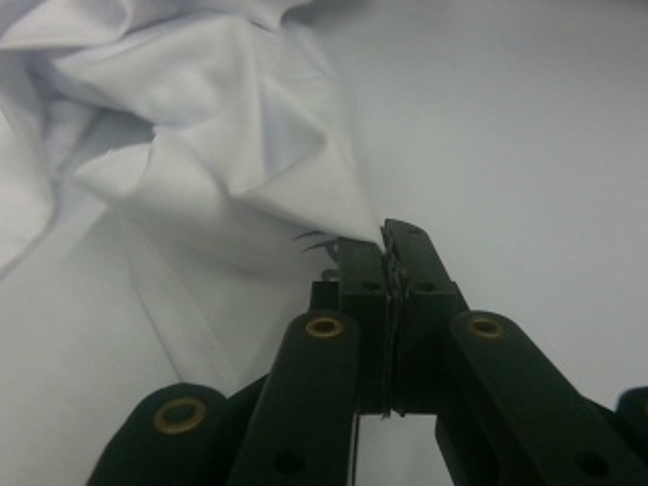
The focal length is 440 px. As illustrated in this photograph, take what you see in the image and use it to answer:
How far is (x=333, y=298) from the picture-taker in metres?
0.087

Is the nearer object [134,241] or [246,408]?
[246,408]

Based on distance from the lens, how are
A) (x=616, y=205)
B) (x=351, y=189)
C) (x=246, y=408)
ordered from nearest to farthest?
(x=246, y=408) < (x=351, y=189) < (x=616, y=205)

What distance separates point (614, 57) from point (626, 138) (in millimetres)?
50

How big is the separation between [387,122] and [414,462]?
12.2cm

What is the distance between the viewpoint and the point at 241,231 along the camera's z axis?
4.58 inches

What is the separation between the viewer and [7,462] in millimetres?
118

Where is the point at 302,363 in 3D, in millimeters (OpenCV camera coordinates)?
(-3, 18, 65)

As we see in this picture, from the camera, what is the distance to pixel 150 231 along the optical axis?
0.138 m

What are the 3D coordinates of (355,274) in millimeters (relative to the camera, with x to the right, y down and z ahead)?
(6, 6, 87)

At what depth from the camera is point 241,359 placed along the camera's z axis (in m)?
0.115

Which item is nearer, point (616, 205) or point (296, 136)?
point (296, 136)

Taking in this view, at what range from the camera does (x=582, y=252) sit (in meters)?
0.149

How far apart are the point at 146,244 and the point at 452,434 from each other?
103 mm

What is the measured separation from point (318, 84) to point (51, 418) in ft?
0.467

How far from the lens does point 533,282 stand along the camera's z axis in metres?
0.143

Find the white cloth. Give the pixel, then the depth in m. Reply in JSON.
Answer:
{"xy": [244, 152], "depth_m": 0.116}

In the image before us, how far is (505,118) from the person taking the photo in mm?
177
